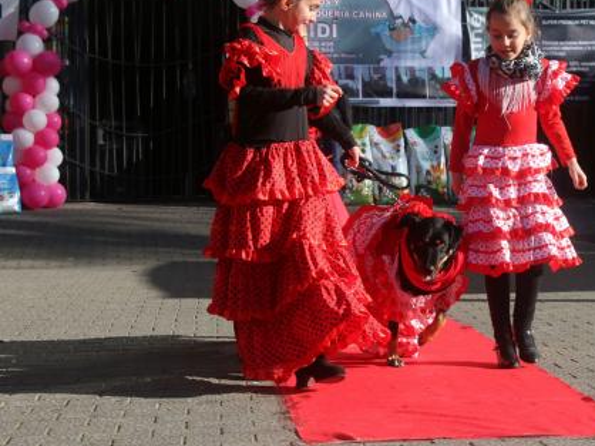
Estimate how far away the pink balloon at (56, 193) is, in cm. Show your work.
Edges: (56, 182), (56, 208)
True span ~ 29.7 cm
Apparent span = 208 - 182 = 26 px
Focal length ~ 1200 px
Distance from the camera = focal length * true span / apparent span = 1200 * 29.7 / 26 = 1370.8 cm
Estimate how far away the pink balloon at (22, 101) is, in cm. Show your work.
Edges: (6, 102), (35, 102)
True span ~ 31.9 cm
Apparent span = 35 - 6 = 29 px
Distance from the camera = focal length * true span / apparent span = 1200 * 31.9 / 29 = 1320.0 cm
